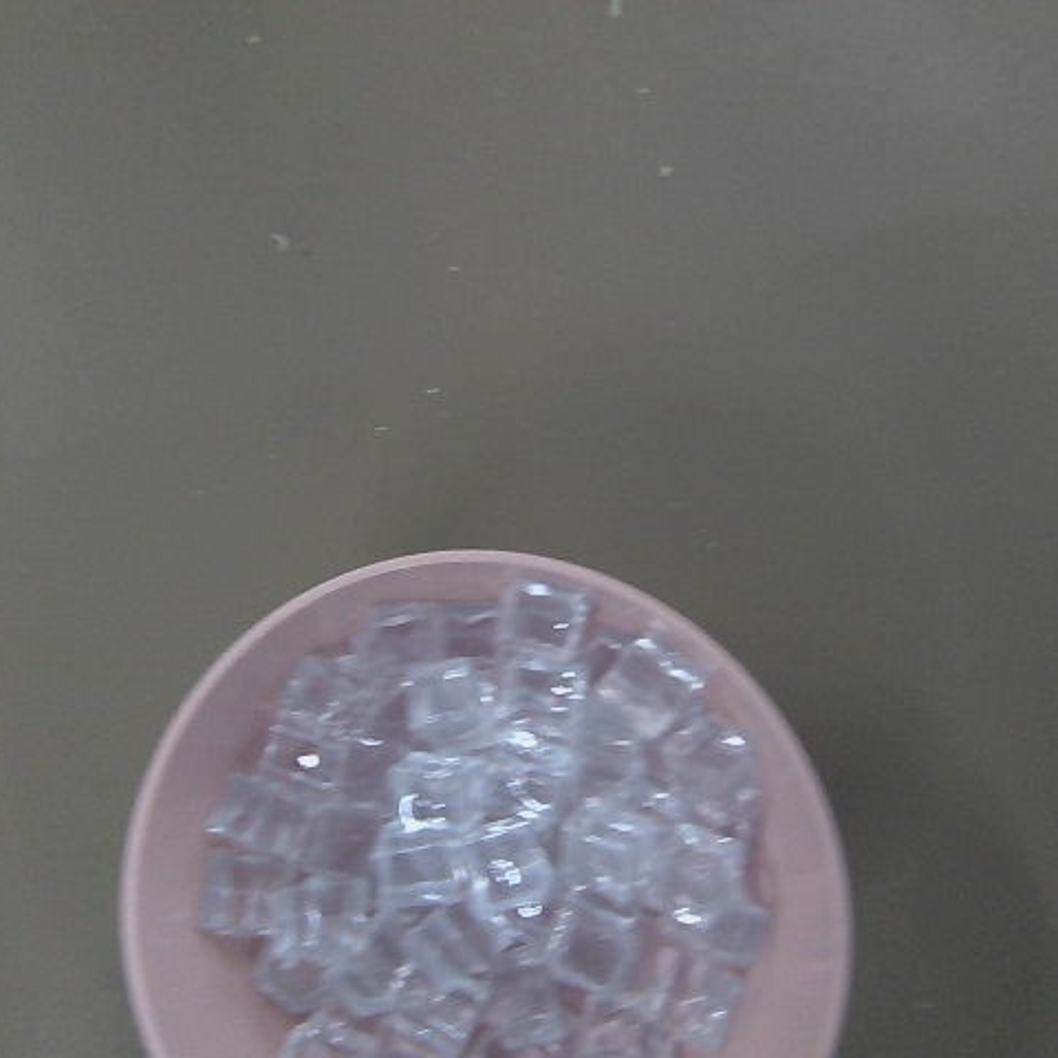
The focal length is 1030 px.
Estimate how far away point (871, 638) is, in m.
0.378
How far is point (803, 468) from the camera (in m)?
0.386
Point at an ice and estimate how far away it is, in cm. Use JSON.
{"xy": [239, 887], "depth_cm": 32.2}
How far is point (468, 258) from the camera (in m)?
0.401
